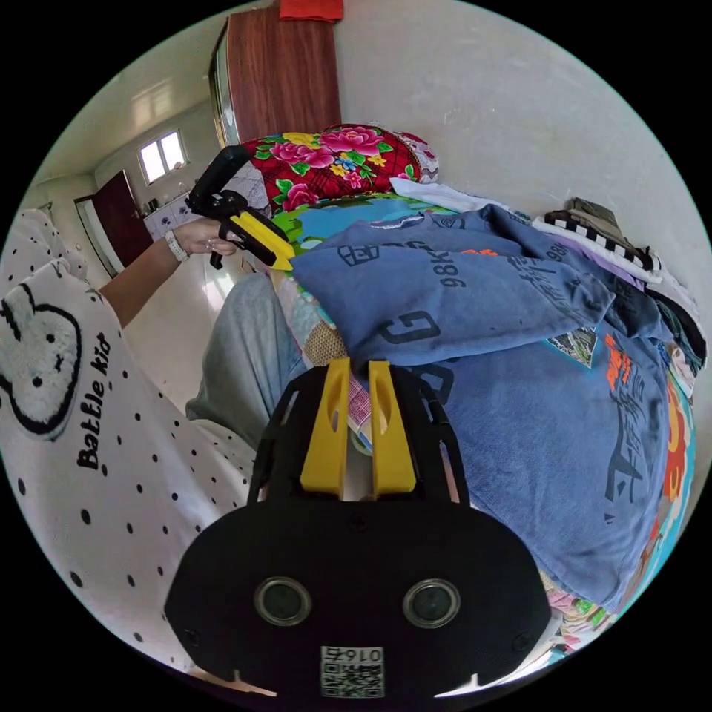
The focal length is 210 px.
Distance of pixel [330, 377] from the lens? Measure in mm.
101 mm.
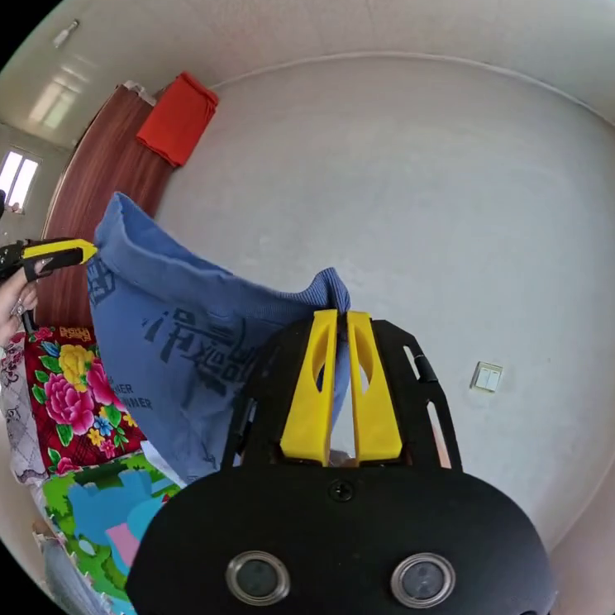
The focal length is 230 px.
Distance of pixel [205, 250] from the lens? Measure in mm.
1075 mm.
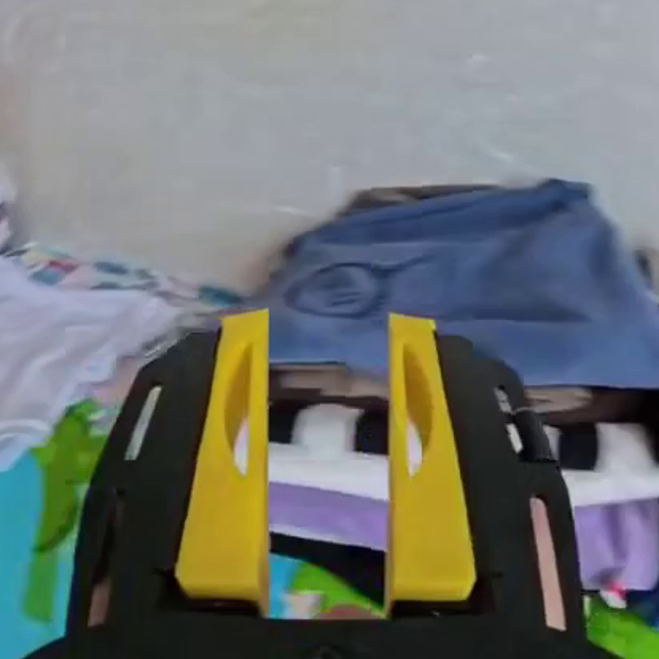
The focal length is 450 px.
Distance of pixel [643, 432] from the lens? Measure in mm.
219 mm.
